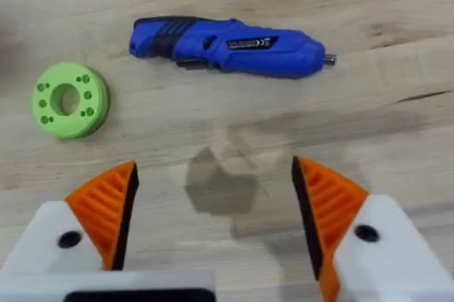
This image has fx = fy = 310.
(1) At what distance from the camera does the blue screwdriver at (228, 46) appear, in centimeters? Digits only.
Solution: 30.7
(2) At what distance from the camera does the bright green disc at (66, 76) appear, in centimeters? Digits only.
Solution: 35.8
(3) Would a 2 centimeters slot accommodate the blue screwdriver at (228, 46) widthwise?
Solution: nope
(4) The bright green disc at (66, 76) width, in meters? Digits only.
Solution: 0.090
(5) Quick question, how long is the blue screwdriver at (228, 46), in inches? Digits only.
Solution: 8.5
